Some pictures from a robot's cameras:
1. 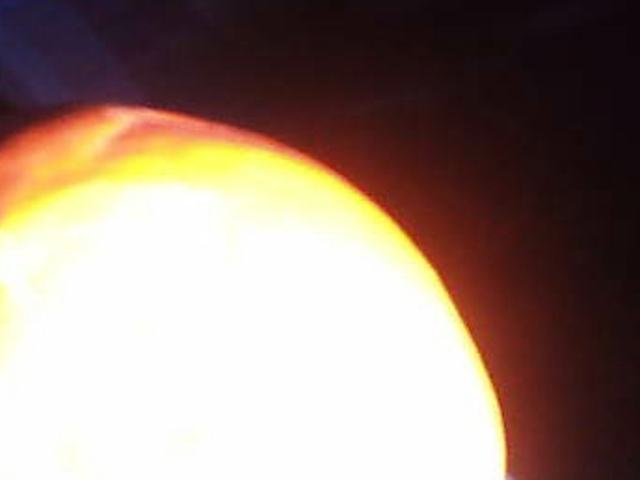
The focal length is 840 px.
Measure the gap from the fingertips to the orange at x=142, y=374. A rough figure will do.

13mm

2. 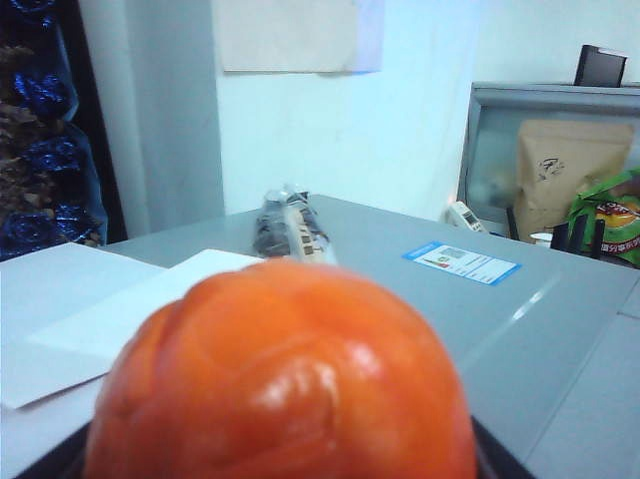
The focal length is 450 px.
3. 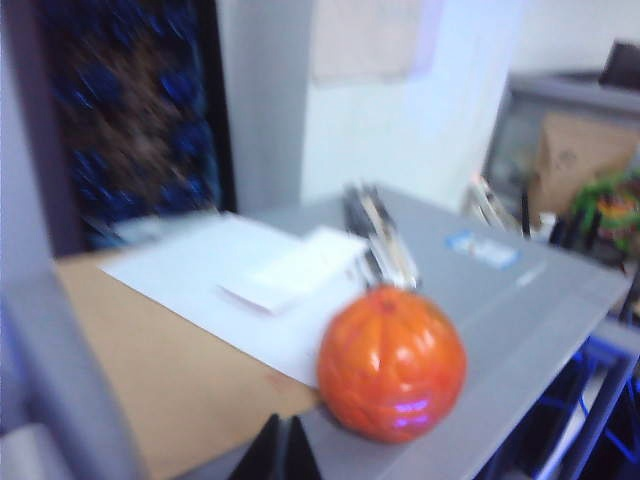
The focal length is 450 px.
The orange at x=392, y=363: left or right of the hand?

right

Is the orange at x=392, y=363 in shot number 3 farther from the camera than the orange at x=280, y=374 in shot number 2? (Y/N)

Y

